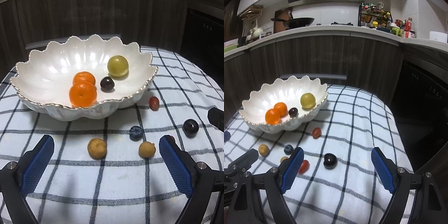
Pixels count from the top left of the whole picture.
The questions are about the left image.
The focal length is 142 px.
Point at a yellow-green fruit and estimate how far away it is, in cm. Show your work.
Position in the image: (118, 66)
Opposite edges: (107, 67), (128, 67)
Apparent size = 128 - 107 = 21 px
True size ~ 4.6 cm
Distance from the camera = focal length * true size / apparent size = 142 * 4.6 / 21 = 31.1 cm
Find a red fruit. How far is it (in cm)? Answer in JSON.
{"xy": [154, 103], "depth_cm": 24.5}
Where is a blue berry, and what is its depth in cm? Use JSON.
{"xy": [136, 133], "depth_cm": 19.7}
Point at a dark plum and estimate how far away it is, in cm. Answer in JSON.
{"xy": [190, 127], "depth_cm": 19.0}
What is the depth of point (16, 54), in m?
0.743
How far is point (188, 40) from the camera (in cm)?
69.0
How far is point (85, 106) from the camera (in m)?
0.225
